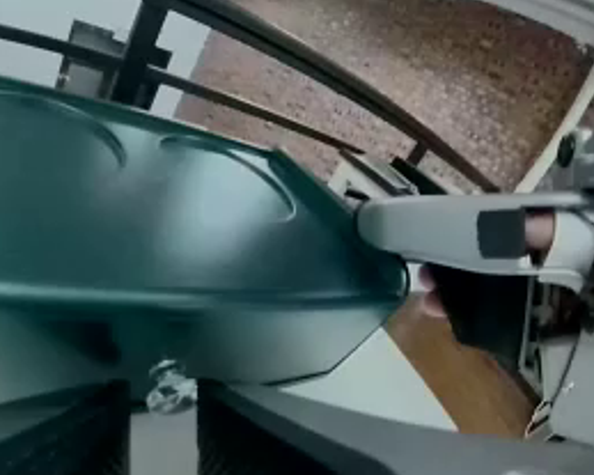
- How far away from the viewer does pixel <1, 177> sit? Answer in a sentence.
- It's 8.3 centimetres away.
- What's the spatial distance between pixel <258, 157> and pixel <434, 237>? Tell me briefly.
- Somewhere around 12.3 centimetres.
- Work out how far pixel <379, 175> is from the camera's viewpoint. Answer in a sentence.
- Pixel <379, 175> sits about 118.1 centimetres away.
- Pixel <434, 237> or pixel <42, 299>, which one's closer? Answer in a sentence.
- That would be pixel <42, 299>.
- Kindly provide the distance between pixel <67, 180> and pixel <42, 299>. Answer in a sentence.
- The distance is about 5.4 centimetres.
- Which of pixel <258, 157> and pixel <67, 180> is at the greater distance from the camera? Tell me briefly.
- pixel <258, 157>
- What's the range from the camera to pixel <292, 313>? Tell me briefly.
- Somewhere near 13.1 centimetres.
